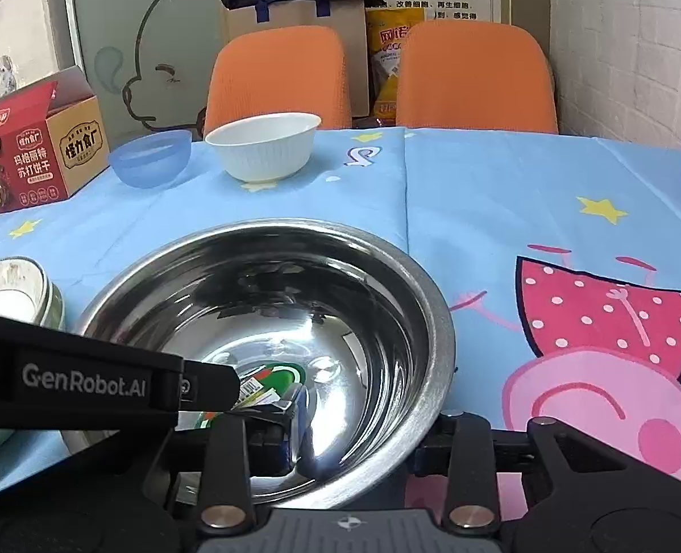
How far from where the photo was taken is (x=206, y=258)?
0.582 feet

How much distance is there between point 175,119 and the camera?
1.539m

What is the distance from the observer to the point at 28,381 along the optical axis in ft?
0.172

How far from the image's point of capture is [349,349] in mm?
170

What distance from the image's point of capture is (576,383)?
0.171 metres

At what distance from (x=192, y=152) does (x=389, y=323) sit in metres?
0.463

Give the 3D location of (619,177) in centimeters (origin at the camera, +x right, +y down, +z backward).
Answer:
(29.4, -10.7, -37.2)

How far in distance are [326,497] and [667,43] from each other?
856 mm

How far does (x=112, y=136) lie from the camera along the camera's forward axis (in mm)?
1607

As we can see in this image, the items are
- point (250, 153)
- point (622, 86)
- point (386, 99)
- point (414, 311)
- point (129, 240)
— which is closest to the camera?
point (414, 311)

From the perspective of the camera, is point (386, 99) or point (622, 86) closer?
point (622, 86)

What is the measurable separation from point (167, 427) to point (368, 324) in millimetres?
99

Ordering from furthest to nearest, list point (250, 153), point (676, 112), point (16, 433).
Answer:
1. point (676, 112)
2. point (250, 153)
3. point (16, 433)

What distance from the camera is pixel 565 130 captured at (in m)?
1.099

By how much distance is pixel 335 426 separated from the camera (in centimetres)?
14.5

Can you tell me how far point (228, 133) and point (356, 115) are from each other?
83.4cm

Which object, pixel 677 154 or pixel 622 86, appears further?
pixel 622 86

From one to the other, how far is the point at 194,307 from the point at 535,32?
1.444 metres

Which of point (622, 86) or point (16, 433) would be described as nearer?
point (16, 433)

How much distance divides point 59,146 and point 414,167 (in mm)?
427

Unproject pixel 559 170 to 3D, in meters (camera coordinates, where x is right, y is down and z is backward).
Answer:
(0.224, -0.111, -0.388)

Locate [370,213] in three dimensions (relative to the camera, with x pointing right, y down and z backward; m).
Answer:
(0.023, -0.048, -0.325)

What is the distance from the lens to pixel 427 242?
0.930ft
